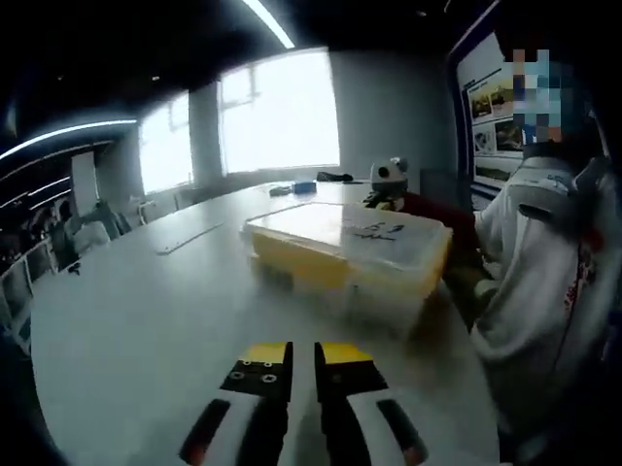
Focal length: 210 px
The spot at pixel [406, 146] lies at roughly 2.2 m from the camera.
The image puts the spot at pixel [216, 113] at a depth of 2.6 m.
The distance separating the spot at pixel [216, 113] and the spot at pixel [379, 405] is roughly 3.7 m.
